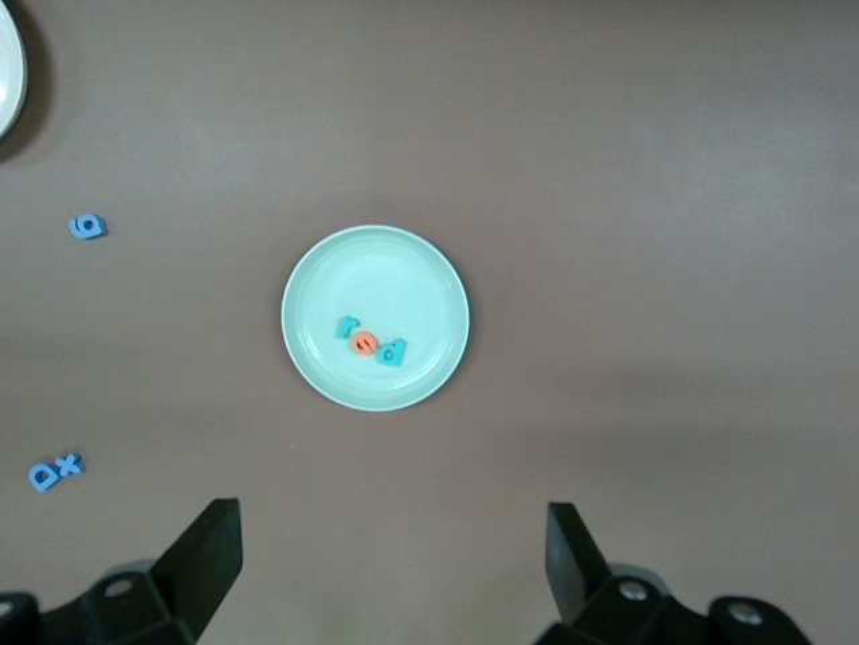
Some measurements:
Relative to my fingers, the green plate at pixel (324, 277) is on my left.
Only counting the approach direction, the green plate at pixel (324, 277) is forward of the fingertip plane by 406 millimeters.
